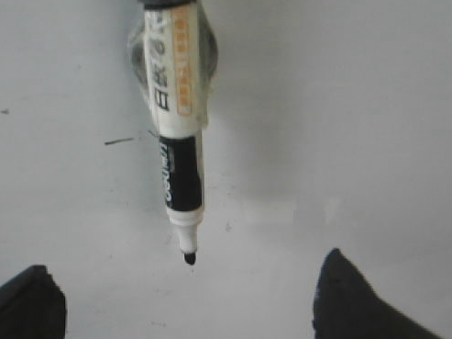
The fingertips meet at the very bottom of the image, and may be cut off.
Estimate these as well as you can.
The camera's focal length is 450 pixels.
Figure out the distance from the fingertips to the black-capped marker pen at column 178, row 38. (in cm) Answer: 8.0 cm
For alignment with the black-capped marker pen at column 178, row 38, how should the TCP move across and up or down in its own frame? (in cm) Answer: left by 0.3 cm and up by 6.9 cm
